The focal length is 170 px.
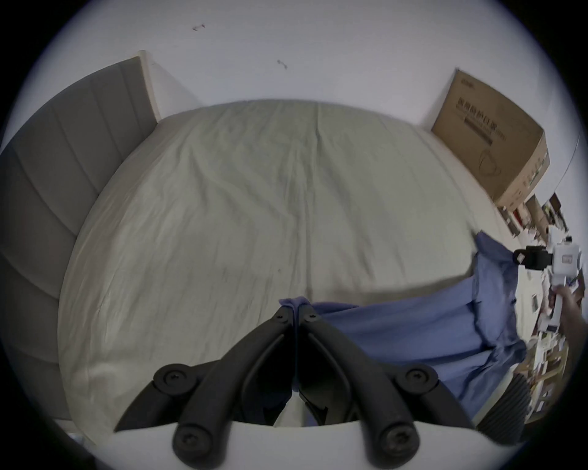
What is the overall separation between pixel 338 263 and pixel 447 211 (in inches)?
14.20

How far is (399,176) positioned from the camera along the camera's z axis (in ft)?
1.217

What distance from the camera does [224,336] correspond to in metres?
0.171

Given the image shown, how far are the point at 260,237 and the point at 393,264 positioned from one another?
20.6 cm

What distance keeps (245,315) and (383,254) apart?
0.217 meters

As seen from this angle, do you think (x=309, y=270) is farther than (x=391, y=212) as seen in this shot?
No

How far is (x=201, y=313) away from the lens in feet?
0.594

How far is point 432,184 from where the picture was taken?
1.270ft

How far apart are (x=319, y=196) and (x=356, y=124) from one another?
0.456 m

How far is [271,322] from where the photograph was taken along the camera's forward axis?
0.083 metres

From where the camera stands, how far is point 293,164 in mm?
342

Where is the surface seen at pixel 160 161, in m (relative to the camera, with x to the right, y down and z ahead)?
(-0.348, -0.192, 0.337)

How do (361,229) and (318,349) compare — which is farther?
(361,229)

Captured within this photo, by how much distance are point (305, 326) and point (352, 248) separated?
190 millimetres

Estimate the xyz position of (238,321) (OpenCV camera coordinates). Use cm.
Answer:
(-6.6, 10.1, 18.3)

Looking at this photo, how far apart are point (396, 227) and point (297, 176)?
20.9cm

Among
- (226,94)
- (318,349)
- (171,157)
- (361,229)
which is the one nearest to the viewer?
(318,349)

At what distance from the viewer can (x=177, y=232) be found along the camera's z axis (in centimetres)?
23.6

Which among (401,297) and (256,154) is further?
(256,154)

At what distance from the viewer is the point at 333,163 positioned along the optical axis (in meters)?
0.358

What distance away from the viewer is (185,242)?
0.750ft

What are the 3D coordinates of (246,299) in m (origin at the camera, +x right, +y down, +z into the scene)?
(-0.058, 0.078, 0.198)

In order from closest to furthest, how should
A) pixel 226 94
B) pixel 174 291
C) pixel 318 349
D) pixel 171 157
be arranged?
pixel 318 349
pixel 174 291
pixel 171 157
pixel 226 94
